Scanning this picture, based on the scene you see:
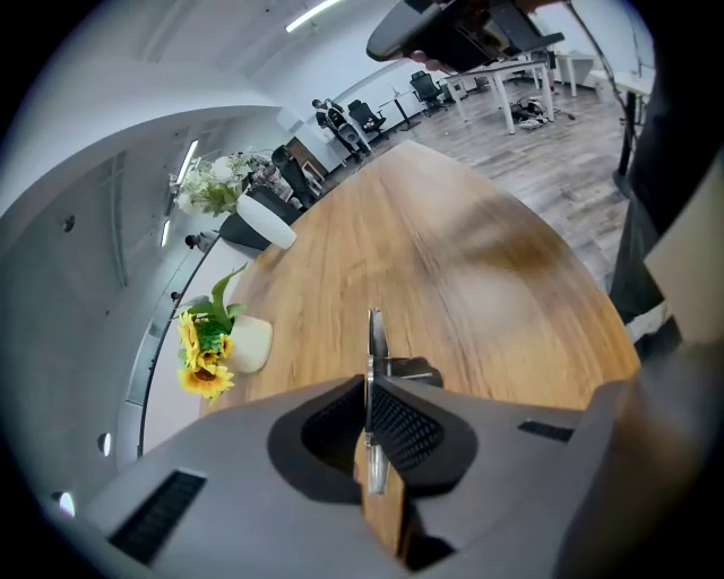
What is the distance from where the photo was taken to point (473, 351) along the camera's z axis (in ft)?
0.392

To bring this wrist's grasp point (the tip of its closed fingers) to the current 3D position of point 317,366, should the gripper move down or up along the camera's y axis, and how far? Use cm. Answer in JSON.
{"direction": "down", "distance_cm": 4.7}

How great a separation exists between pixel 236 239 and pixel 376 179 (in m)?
0.882

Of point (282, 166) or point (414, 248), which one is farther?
point (282, 166)

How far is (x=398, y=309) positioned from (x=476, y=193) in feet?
0.630

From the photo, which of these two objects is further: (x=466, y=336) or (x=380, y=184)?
(x=380, y=184)

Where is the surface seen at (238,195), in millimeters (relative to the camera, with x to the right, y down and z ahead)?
(-330, -254, 361)

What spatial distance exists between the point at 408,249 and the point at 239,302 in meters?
0.658

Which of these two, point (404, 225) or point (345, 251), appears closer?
point (404, 225)

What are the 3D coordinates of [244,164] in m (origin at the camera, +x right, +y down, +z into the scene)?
(-0.324, -0.348, 0.352)

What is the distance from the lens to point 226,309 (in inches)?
9.88

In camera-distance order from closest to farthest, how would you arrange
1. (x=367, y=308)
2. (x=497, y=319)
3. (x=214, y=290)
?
(x=497, y=319) → (x=367, y=308) → (x=214, y=290)

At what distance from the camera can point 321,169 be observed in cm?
398.6

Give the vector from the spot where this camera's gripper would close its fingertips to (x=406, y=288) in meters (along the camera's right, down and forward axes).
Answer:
(0.042, -0.055, 0.077)

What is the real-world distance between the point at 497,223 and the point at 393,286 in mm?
142

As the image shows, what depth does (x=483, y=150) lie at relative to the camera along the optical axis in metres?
1.237

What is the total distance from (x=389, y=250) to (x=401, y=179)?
205 millimetres

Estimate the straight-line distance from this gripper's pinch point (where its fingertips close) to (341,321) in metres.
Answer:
0.118

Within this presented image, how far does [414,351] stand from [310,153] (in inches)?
203.31

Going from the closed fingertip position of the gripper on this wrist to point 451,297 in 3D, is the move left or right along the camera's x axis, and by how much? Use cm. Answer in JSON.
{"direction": "right", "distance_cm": 7.8}

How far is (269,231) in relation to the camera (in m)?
0.439

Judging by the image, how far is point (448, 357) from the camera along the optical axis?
0.129 metres

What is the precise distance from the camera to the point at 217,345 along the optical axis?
0.209 m

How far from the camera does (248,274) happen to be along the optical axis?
713mm

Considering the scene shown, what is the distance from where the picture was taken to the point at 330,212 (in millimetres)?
448

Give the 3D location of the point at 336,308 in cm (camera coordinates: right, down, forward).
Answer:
(-3.7, 2.5, 23.9)

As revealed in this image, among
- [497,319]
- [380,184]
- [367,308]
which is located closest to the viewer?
[497,319]
